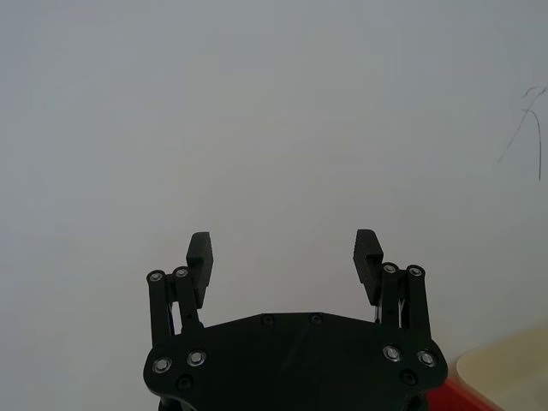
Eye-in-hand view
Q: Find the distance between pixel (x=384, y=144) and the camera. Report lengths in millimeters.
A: ~419 millimeters
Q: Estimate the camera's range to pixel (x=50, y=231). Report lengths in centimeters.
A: ~31.4 centimeters
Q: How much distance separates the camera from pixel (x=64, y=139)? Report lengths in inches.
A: ~12.3 inches
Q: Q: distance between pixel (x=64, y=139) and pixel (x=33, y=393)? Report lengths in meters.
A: ~0.239 meters
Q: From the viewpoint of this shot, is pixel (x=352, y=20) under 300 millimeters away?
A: no
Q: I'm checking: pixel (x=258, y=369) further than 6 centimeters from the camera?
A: yes
